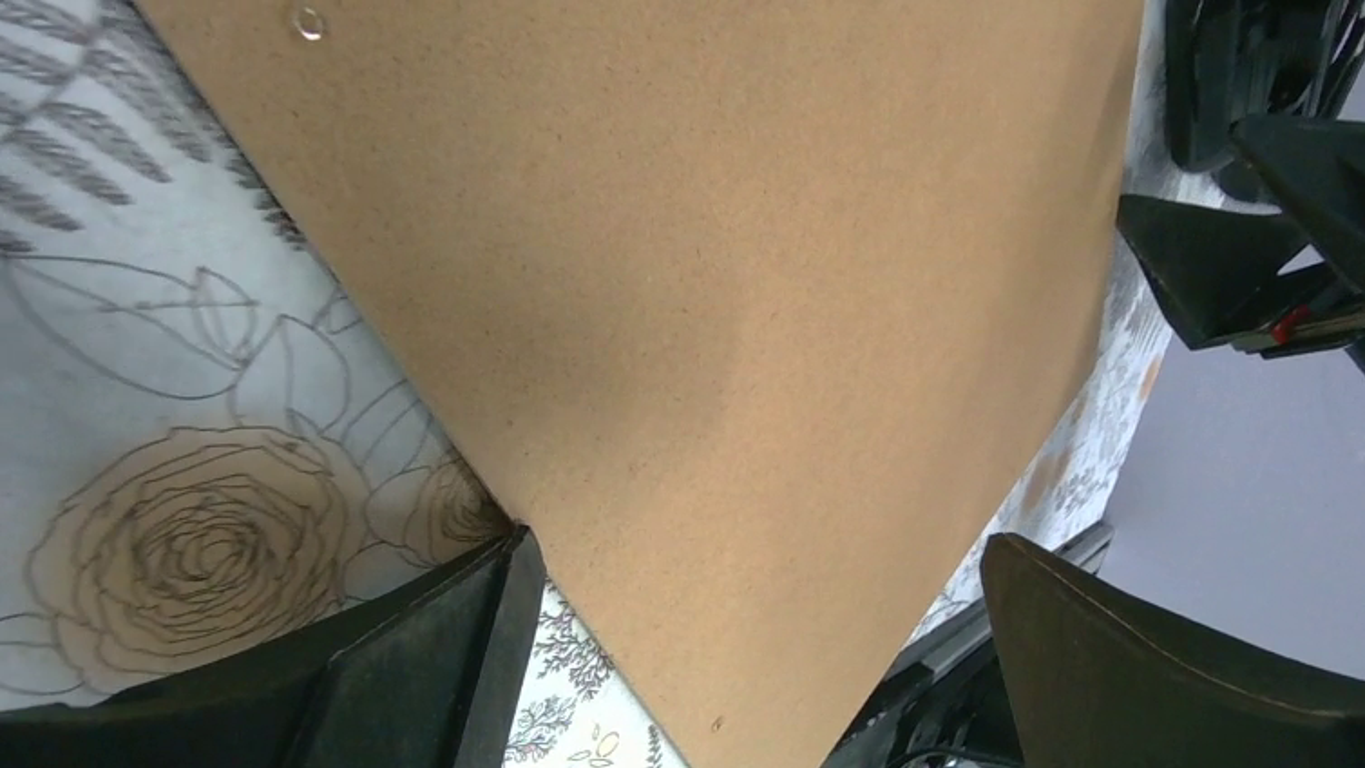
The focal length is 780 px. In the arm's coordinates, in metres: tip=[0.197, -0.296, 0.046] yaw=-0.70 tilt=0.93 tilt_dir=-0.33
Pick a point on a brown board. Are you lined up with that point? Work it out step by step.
Brown board: pixel (712, 227)
Where the gripper would land, going straight down: (630, 472)
Error right in the picture ~ 0.029 m
Error up in the picture ~ 0.047 m
Picture right, in the arm's axes = (cos(yaw), sin(yaw)) = (cos(-0.70), sin(-0.70)) = (0.765, -0.644)
Picture up, in the arm's axes = (-sin(yaw), cos(yaw)) = (0.644, 0.765)
Move = error right * picture right + error up * picture up = 0.029 * (0.765, -0.644) + 0.047 * (0.644, 0.765) = (0.052, 0.017) m
Target = tip + move = (0.197, -0.296) + (0.052, 0.017) = (0.249, -0.279) m
Distance to move = sqrt(0.052**2 + 0.017**2) = 0.055 m
Lined up (within 0.02 m)? 0.055 >= 0.02, so no
